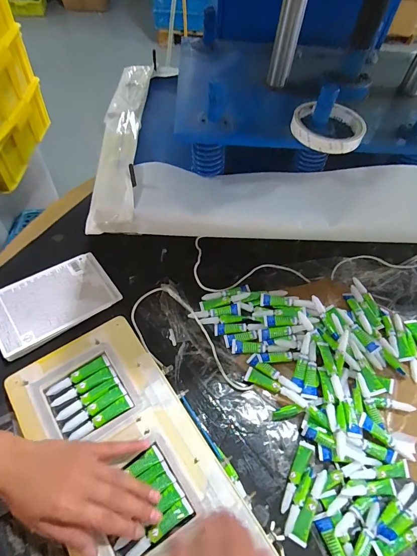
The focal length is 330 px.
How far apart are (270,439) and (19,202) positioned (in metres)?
1.045

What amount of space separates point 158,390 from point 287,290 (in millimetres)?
264

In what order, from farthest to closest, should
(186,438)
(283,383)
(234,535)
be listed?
(283,383) > (186,438) > (234,535)

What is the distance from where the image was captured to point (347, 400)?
1.445ft

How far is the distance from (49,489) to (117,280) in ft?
1.017

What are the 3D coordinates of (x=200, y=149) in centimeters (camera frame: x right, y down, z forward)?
(-1.0, -16.8, 42.5)

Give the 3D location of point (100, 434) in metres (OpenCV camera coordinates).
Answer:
(-0.128, 0.185, 0.385)

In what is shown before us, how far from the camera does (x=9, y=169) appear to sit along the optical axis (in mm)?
877

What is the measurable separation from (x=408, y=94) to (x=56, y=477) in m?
0.673

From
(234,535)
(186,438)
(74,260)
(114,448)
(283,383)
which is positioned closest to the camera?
(234,535)

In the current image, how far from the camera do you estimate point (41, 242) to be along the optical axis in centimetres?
58.9

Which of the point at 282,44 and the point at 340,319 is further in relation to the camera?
the point at 340,319

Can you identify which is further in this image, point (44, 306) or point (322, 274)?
point (322, 274)

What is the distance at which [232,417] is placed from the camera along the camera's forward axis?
1.452 ft

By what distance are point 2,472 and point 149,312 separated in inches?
10.32

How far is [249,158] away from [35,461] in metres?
0.432

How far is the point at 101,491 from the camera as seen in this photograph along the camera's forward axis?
312mm

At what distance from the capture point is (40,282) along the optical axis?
0.522 m

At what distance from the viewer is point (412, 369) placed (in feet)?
1.560

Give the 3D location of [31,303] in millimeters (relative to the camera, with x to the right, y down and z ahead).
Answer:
(-270, 39, 498)

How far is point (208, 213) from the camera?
428mm

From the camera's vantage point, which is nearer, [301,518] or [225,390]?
[301,518]

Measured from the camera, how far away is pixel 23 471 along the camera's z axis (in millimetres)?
318
